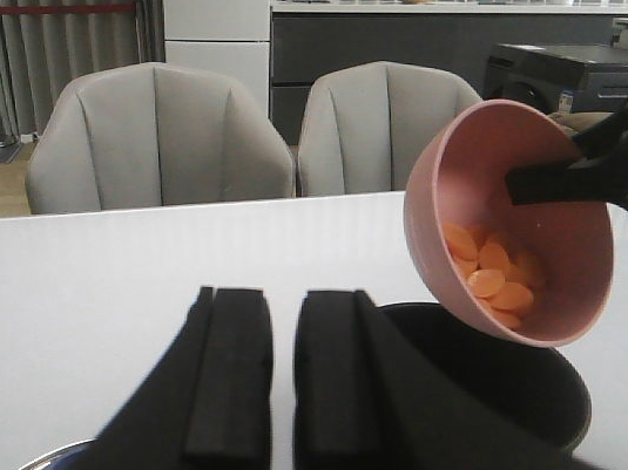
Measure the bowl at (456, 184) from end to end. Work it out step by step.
Real size ~ 12.3 cm
Edge pixels: (453, 119), (563, 343)
Apparent size = sqrt((563 - 453)**2 + (343 - 119)**2) = 250 px
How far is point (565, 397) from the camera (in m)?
0.378
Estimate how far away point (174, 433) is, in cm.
7.1
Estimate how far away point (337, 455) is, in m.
0.079
